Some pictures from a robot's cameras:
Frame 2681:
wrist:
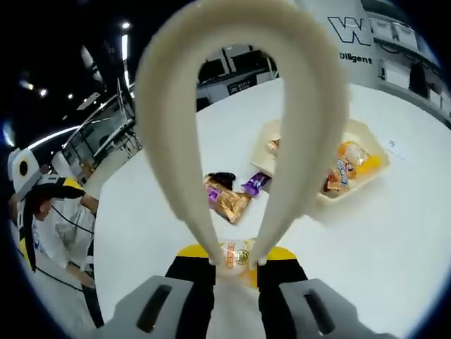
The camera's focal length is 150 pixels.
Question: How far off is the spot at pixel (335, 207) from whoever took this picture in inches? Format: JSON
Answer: {"value_in": 5.4}

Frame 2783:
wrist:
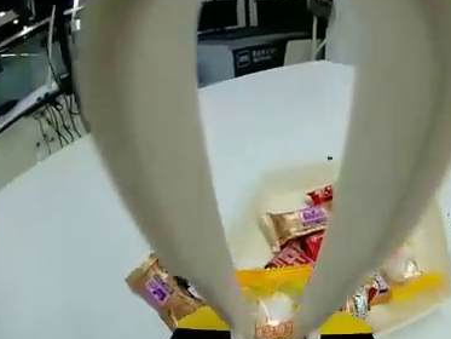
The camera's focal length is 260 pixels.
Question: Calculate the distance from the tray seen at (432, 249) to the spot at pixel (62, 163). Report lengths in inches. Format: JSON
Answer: {"value_in": 24.6}

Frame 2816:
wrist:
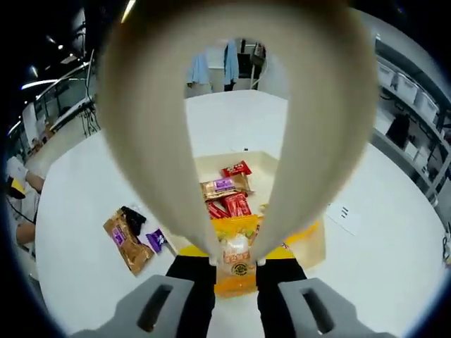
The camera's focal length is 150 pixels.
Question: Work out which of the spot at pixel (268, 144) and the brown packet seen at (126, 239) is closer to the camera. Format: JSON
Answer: {"value": "brown packet seen at (126, 239)"}

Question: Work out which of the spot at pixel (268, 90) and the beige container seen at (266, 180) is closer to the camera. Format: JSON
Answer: {"value": "beige container seen at (266, 180)"}

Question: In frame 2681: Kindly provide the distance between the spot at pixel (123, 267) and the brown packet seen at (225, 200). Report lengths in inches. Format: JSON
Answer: {"value_in": 8.0}

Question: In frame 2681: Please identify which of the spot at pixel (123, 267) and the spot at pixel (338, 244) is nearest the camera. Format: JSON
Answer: {"value": "spot at pixel (338, 244)"}

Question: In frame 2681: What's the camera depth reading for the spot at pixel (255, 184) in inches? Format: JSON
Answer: {"value_in": 7.5}

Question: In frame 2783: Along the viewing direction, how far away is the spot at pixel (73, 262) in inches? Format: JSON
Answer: {"value_in": 9.8}

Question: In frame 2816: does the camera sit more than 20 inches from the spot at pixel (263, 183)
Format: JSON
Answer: {"value": false}

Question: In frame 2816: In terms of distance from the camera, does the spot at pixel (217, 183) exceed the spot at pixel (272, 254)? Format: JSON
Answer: {"value": true}

